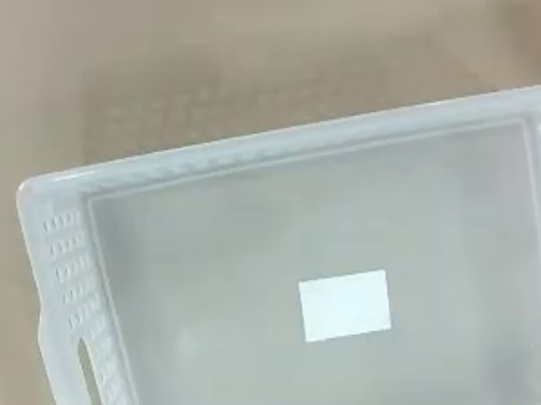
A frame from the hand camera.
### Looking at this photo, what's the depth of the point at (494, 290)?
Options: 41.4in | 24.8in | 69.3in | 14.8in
14.8in

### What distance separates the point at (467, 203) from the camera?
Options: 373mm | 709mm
373mm

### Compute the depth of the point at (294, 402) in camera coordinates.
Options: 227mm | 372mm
372mm

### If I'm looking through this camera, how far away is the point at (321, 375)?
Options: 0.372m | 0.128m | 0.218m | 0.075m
0.372m

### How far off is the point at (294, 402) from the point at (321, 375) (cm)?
2.3cm

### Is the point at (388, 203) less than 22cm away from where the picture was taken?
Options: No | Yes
No

